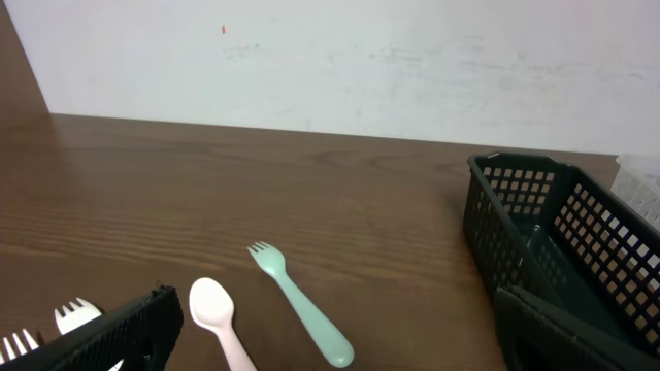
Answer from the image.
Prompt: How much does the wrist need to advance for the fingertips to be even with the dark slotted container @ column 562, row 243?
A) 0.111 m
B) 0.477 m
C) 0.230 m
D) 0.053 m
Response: C) 0.230 m

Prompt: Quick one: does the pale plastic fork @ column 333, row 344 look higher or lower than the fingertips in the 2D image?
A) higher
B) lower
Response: B) lower

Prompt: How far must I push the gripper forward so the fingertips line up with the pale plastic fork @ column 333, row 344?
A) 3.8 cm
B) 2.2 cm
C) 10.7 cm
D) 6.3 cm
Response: C) 10.7 cm

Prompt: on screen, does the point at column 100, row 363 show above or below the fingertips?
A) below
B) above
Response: A) below

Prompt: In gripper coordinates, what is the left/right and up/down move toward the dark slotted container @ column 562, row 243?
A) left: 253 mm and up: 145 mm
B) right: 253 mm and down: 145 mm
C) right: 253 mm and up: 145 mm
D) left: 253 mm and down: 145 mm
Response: B) right: 253 mm and down: 145 mm

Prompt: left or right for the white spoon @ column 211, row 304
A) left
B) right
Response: A) left

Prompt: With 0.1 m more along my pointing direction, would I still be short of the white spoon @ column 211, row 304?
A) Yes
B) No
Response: A) Yes

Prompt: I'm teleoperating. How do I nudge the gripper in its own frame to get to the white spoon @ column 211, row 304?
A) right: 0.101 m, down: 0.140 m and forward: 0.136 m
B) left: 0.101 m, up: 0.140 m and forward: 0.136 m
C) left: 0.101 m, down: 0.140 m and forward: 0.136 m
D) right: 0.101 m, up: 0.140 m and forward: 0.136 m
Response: C) left: 0.101 m, down: 0.140 m and forward: 0.136 m

